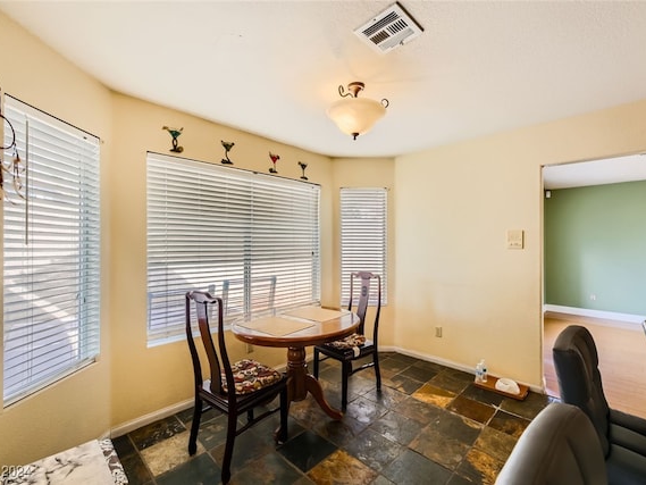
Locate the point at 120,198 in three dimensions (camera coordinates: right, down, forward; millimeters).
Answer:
(-1485, -326, 2186)

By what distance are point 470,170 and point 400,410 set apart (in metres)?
2.43

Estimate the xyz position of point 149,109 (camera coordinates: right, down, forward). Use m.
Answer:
(-1.35, -1.04, 2.31)

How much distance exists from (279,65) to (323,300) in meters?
2.59

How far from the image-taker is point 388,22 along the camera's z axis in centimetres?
139

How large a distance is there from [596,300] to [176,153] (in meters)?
7.23

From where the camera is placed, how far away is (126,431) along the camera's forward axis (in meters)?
2.18

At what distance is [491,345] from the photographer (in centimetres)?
294

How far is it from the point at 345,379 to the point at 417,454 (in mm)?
735

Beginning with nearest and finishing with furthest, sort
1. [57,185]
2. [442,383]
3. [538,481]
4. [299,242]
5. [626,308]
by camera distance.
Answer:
[538,481]
[57,185]
[442,383]
[299,242]
[626,308]

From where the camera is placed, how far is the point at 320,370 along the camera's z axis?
3.24m

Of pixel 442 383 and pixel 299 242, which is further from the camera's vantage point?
pixel 299 242

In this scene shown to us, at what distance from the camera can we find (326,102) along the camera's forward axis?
2.23 meters

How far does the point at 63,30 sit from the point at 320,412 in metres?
2.96

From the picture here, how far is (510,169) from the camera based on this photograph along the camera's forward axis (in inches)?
110

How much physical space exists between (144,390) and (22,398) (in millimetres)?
873

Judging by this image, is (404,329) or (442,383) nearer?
(442,383)

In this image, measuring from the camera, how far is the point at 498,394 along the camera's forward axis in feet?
8.60

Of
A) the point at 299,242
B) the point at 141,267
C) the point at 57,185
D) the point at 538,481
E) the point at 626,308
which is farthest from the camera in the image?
the point at 626,308

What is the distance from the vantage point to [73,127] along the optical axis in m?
1.83

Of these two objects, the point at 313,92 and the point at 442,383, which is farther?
the point at 442,383

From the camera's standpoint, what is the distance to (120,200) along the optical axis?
2186 millimetres

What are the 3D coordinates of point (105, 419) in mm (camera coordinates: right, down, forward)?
(-1500, 1222, 2049)
